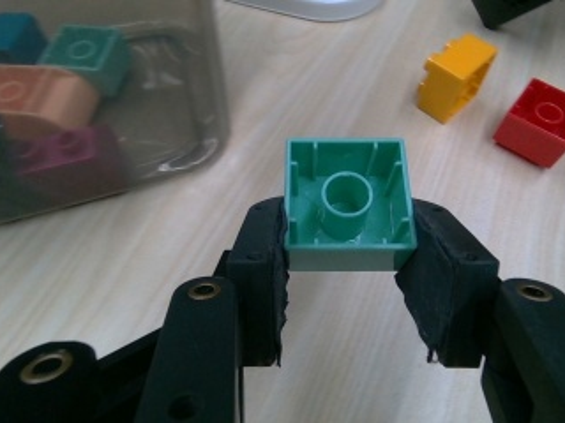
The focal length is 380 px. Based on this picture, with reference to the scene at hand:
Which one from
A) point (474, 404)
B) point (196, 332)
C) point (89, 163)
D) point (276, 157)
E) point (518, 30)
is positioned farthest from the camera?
point (518, 30)

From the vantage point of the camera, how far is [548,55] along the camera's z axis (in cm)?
22.4

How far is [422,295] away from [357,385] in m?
0.07

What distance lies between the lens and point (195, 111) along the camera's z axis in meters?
0.21

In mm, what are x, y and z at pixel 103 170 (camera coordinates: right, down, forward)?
(-80, -19, 177)

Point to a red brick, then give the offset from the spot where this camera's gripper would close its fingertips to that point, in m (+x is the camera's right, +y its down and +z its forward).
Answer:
(546, 118), offset (0.116, -0.055, 0.072)

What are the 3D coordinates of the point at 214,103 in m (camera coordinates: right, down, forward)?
(-0.038, -0.061, 0.219)

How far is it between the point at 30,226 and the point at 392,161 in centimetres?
16.9

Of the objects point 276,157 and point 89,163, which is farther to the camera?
point 276,157

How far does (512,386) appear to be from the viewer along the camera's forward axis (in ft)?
0.21

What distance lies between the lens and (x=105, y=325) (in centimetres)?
16.2

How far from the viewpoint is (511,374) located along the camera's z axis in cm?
6.4

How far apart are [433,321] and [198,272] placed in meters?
0.11

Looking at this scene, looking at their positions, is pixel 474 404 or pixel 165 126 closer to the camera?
pixel 474 404

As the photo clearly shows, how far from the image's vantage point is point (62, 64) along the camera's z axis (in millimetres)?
203

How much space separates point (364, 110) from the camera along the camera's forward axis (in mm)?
211

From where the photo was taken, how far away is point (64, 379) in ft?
0.19

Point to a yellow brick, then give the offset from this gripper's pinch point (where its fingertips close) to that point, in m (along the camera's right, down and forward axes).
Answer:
[454,74], offset (0.064, -0.073, 0.065)

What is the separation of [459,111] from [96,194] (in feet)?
0.63

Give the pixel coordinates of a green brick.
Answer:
(348, 207)
